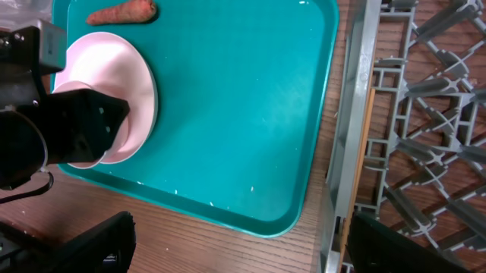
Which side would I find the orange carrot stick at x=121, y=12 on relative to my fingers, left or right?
Looks like left.
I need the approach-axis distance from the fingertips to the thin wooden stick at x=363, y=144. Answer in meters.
0.096 meters along the approach axis.
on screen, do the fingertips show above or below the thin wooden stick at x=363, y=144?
In the image, the fingertips are below the thin wooden stick at x=363, y=144.
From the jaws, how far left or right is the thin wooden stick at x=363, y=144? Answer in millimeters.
Should be 92 millimeters to the right.
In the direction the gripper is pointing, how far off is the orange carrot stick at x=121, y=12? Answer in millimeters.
Roughly 286 millimeters.
